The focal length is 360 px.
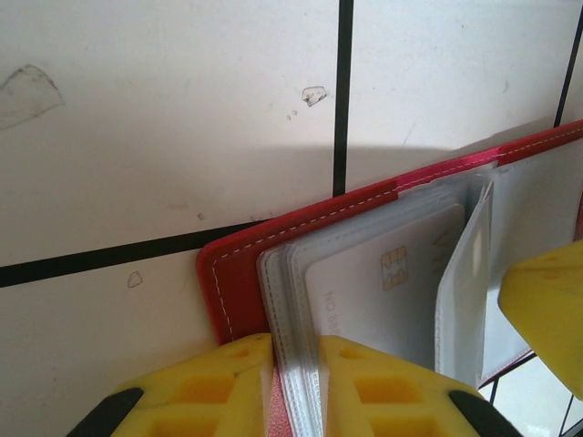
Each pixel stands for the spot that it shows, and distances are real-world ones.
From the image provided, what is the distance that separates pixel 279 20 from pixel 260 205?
0.04 m

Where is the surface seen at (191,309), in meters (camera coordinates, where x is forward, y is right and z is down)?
(0.084, -0.023, 0.021)

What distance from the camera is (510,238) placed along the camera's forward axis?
0.13 meters

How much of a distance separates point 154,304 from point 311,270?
0.119 ft

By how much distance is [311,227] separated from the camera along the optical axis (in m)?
0.09

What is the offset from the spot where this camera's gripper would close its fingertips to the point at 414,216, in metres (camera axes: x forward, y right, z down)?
(0.007, 0.034, -0.035)

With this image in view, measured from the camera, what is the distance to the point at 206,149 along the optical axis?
75 mm

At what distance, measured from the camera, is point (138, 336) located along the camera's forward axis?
80 millimetres

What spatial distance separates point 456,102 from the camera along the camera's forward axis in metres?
0.11

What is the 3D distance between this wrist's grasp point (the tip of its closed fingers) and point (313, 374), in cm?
0.9

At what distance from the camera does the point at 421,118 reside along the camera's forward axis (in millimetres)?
101

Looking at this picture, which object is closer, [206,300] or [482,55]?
[206,300]

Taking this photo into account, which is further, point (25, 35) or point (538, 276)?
point (538, 276)

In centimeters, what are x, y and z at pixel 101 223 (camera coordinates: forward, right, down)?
(6.9, -3.6, 0.1)

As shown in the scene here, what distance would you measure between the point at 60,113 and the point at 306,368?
80 mm

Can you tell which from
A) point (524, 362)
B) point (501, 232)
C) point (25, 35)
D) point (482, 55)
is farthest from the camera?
point (524, 362)

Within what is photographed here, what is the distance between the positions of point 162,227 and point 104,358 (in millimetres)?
32

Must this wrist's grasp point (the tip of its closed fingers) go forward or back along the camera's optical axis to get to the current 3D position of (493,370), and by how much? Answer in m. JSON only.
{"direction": "forward", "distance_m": 0.072}

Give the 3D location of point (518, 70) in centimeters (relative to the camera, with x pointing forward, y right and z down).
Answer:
(11.5, 7.4, -4.8)

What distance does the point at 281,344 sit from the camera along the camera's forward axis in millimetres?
92

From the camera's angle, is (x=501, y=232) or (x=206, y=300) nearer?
(x=206, y=300)

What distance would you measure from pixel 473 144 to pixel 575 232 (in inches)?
3.53

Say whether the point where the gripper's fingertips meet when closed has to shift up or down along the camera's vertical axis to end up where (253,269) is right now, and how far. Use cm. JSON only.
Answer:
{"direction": "up", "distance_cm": 2.3}

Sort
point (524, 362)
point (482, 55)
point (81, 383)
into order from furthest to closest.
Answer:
point (524, 362)
point (482, 55)
point (81, 383)

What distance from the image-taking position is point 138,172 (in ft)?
0.23

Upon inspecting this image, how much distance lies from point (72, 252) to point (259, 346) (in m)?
0.04

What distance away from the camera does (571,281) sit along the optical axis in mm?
104
